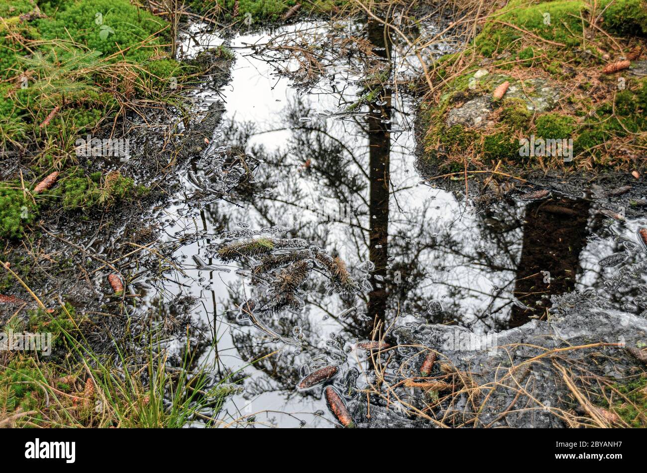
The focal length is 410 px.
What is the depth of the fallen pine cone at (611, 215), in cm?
335.2
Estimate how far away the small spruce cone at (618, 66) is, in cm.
377.1
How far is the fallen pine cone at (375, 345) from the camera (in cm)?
269.7
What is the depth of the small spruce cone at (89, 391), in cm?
243.8
